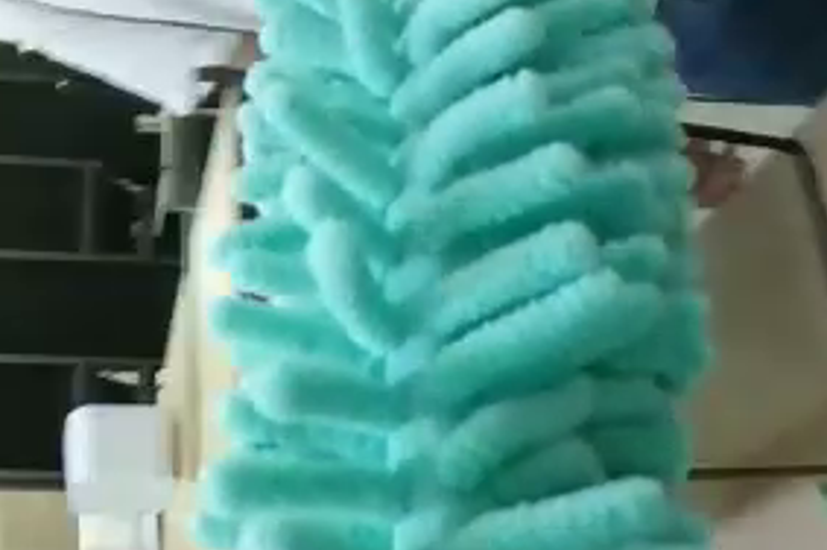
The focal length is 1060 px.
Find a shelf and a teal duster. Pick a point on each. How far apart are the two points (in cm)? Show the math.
Shelf: at (787, 343), depth ≈ 61.5 cm
Teal duster: at (460, 373), depth ≈ 11.8 cm
Difference across the image ≈ 20.7 cm
Depth difference = 61.5 − 11.8 = 49.7 cm
Distance = √(difference across the image² + depth difference²) = √(20.7² + 49.7²) = 53.8 cm
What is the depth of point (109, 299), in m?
5.940
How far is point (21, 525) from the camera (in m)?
5.472
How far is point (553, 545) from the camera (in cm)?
11.2
